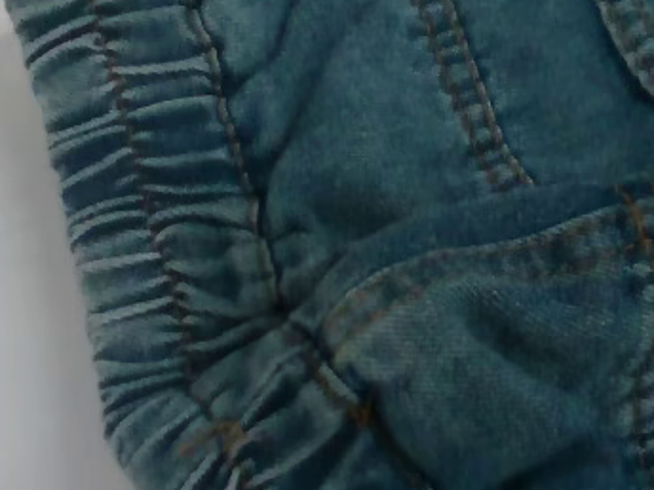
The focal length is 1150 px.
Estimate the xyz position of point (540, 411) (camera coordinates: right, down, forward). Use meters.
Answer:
(0.043, 0.034, 0.237)

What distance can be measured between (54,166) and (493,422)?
11.4 centimetres

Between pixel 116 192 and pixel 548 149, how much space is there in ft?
0.326

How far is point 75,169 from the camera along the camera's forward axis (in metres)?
0.264

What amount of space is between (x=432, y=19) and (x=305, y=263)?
0.228 ft

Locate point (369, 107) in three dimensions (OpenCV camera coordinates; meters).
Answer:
(0.010, -0.032, 0.272)

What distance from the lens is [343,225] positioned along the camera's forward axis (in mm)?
261

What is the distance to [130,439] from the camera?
0.794 feet

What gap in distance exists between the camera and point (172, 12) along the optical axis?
275mm

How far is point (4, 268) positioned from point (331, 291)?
0.079 meters

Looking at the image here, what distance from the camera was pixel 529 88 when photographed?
0.278 m

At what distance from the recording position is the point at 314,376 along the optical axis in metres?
0.244

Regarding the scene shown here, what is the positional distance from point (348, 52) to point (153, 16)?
4.7 cm

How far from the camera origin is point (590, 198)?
0.258m

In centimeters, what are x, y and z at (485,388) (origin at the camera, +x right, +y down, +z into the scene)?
(3.2, 2.9, 23.8)

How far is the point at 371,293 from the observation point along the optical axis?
0.249m

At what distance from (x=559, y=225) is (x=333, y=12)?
7.6 centimetres

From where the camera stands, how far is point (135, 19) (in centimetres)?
27.3
